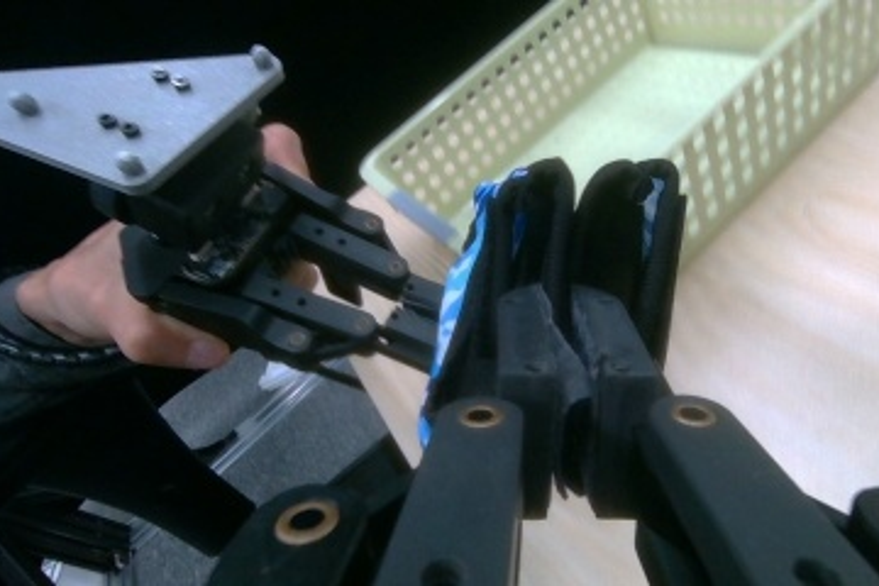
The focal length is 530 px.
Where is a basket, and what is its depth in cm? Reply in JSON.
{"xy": [704, 84], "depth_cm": 39.3}
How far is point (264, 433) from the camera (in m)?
1.313
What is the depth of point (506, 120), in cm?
42.0
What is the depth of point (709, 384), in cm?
25.1
